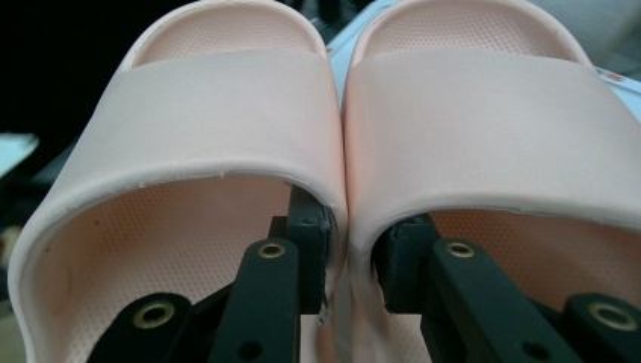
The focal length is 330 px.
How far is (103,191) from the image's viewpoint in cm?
7.9

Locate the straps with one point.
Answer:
(229,114)

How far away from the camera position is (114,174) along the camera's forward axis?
7.8cm

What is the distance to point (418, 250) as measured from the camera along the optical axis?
0.248 feet
